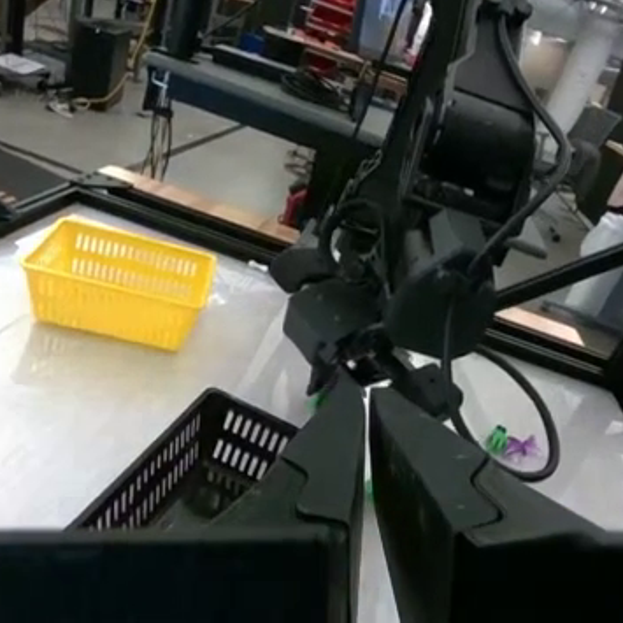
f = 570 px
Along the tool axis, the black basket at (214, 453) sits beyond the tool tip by 9.6 inches.
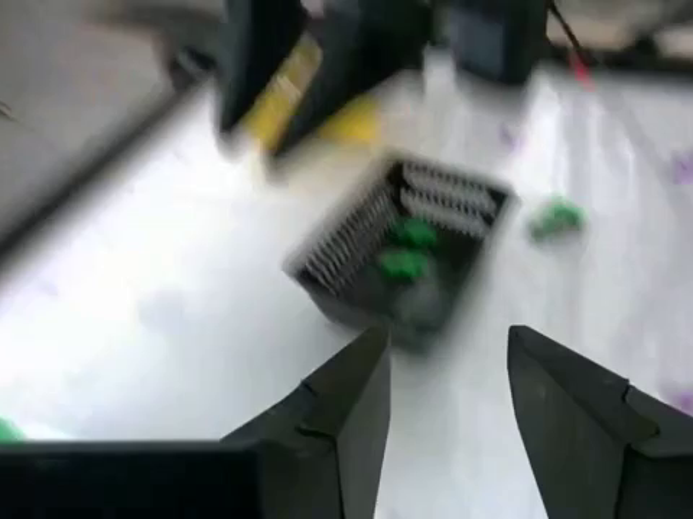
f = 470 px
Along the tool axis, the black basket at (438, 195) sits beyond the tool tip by 11.6 inches.
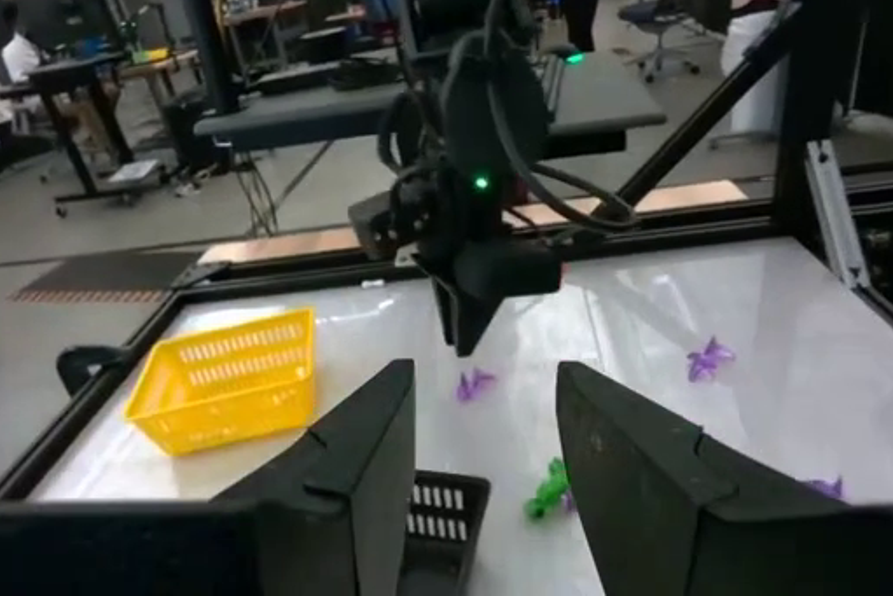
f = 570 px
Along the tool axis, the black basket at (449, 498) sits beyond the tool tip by 7.2 inches.
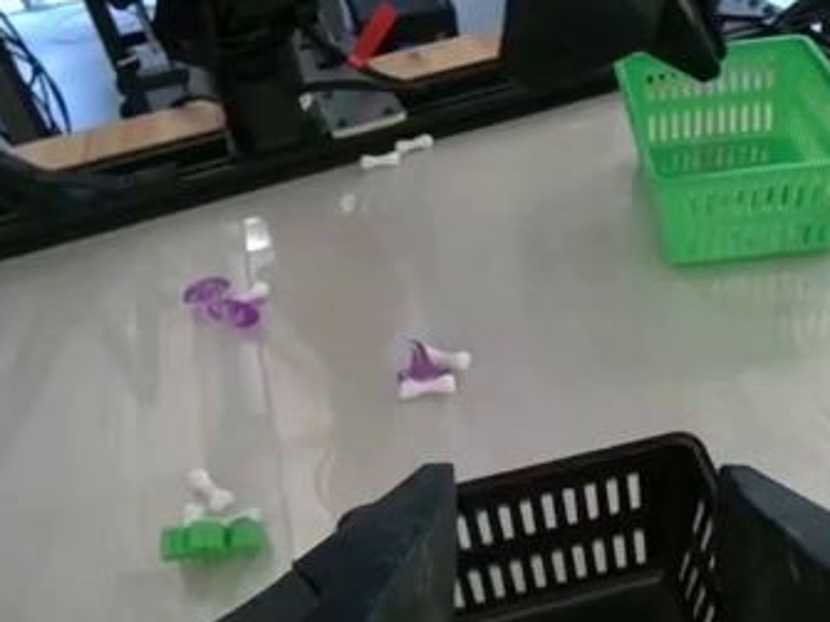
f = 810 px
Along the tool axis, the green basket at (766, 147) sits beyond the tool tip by 15.9 inches.
